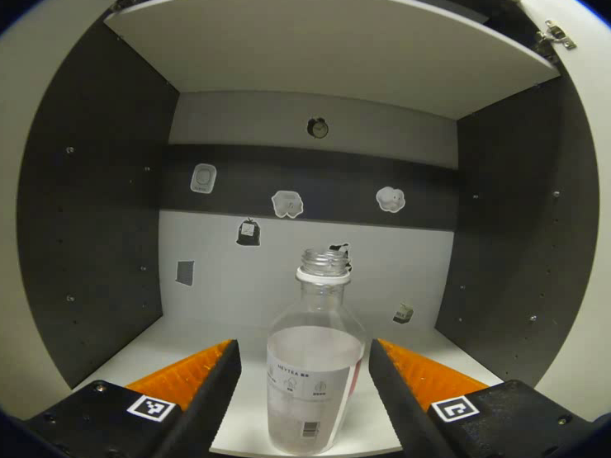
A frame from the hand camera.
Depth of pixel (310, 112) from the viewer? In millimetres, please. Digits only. 362
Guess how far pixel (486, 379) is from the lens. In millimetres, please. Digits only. 225
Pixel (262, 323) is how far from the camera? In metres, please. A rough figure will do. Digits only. 0.40
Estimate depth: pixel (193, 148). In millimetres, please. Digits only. 362
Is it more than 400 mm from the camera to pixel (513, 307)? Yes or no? No.
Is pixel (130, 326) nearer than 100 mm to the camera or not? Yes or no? No.
